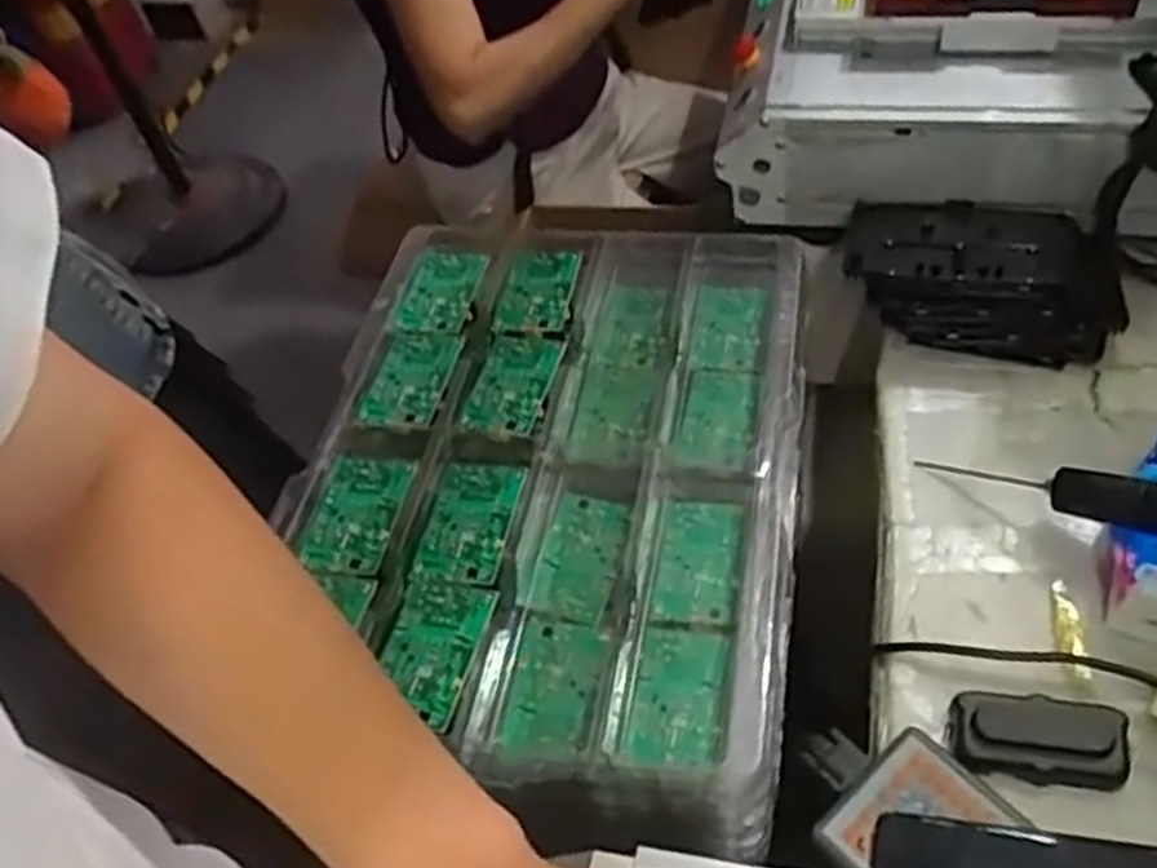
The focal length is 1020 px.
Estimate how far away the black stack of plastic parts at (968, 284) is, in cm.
89.0
